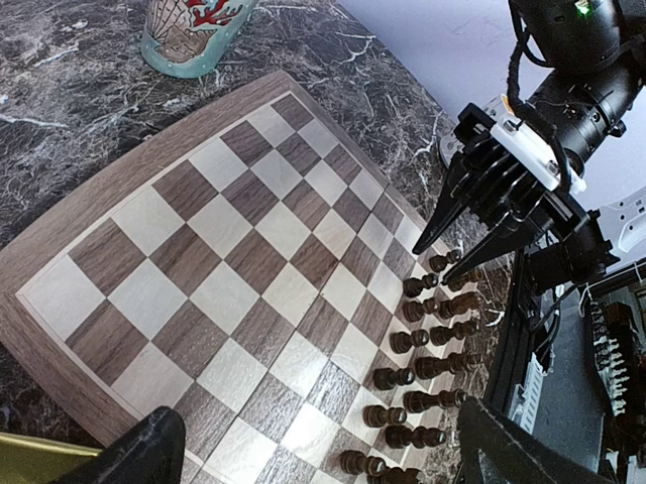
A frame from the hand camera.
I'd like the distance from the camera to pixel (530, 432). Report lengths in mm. 332 mm.
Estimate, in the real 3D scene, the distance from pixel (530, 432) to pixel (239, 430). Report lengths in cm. 38.3 cm.
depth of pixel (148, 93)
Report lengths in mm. 235 mm.
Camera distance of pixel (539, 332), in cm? 43.1 cm.
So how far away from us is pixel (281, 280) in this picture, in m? 0.206 m.
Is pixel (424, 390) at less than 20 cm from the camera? No.
